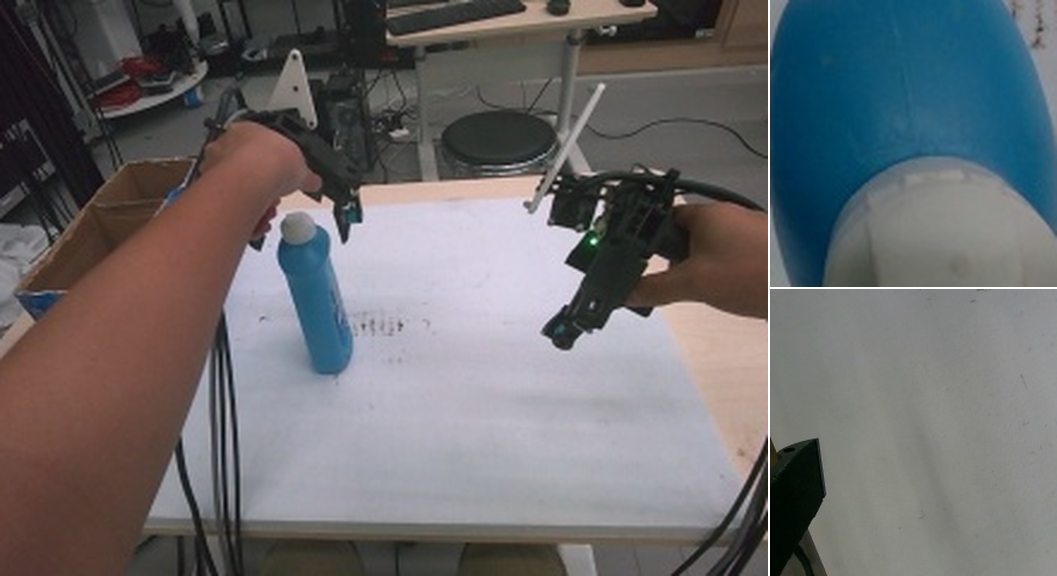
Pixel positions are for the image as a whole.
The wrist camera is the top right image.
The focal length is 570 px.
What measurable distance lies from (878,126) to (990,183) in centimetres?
2.1

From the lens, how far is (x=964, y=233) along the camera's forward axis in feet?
0.216

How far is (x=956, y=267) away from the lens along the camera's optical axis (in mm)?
64

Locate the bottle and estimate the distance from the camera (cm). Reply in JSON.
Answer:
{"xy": [909, 110], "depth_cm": 8.6}

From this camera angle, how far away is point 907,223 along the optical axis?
0.067 meters

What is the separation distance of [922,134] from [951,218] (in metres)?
0.021

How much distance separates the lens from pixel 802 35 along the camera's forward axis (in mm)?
96

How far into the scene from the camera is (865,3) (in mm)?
95

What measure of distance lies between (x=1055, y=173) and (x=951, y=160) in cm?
3.3

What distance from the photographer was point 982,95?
9.1cm

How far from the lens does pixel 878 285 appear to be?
0.216 ft

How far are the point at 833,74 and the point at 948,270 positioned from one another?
4.0 centimetres

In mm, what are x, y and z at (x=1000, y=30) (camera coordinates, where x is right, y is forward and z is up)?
(15, 100, 19)

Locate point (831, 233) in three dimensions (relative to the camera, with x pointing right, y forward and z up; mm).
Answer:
(-12, 83, -14)

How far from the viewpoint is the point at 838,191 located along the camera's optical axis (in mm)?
83
